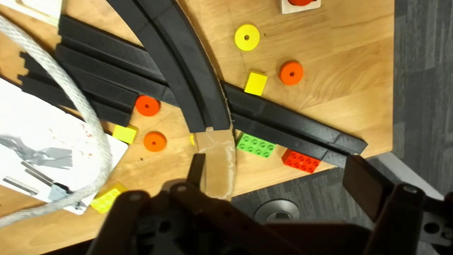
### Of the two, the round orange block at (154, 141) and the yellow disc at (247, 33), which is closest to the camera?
the yellow disc

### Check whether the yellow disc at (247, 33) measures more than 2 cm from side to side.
yes

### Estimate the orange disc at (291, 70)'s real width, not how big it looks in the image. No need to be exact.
4 cm

